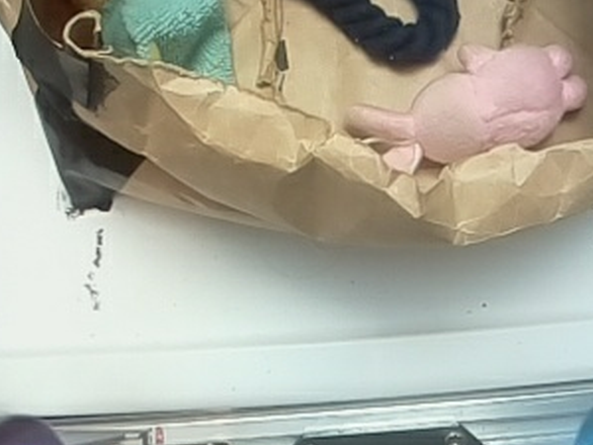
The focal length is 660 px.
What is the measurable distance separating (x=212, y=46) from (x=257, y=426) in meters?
0.16

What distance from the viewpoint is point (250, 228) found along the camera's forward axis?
0.942 ft

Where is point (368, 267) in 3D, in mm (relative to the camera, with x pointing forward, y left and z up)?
(284, -31, -20)

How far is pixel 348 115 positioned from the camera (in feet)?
0.91

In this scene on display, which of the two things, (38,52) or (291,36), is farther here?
(291,36)

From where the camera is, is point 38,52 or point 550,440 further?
point 550,440

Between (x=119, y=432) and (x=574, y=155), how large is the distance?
0.21 metres

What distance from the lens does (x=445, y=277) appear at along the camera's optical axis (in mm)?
282

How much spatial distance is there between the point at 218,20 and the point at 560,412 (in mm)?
223

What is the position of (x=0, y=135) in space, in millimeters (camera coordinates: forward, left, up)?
(296, 135, 40)

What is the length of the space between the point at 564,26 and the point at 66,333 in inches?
10.26

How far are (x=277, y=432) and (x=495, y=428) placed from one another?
0.305 ft

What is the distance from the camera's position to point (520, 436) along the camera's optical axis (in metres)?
0.27

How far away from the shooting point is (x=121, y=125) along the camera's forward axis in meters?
0.19

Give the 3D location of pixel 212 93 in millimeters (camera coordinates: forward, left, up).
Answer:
(176, 23, 35)

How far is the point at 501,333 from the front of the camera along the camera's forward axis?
279mm

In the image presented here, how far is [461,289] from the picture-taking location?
282 millimetres

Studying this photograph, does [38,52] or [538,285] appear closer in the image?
[38,52]

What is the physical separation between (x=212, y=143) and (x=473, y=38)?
166 millimetres

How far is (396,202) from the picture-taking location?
6.92 inches

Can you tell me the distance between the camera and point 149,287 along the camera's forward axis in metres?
0.29
